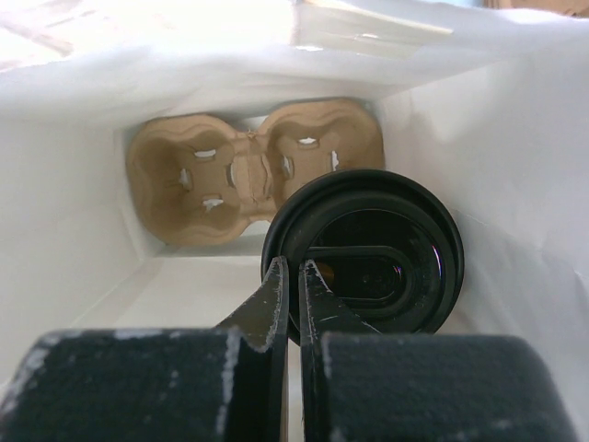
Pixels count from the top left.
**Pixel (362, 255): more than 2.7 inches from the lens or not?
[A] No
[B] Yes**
[B] Yes

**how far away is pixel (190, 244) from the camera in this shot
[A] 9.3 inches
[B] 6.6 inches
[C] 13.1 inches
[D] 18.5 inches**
[C] 13.1 inches

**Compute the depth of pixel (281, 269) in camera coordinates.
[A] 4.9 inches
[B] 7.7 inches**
[A] 4.9 inches

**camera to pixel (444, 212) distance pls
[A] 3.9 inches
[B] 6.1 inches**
[B] 6.1 inches

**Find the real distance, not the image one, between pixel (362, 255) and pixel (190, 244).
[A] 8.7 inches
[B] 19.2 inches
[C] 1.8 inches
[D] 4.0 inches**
[A] 8.7 inches

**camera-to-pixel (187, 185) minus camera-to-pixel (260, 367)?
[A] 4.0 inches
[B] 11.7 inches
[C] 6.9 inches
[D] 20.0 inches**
[B] 11.7 inches

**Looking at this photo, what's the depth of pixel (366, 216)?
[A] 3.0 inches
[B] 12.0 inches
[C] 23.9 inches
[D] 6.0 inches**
[D] 6.0 inches

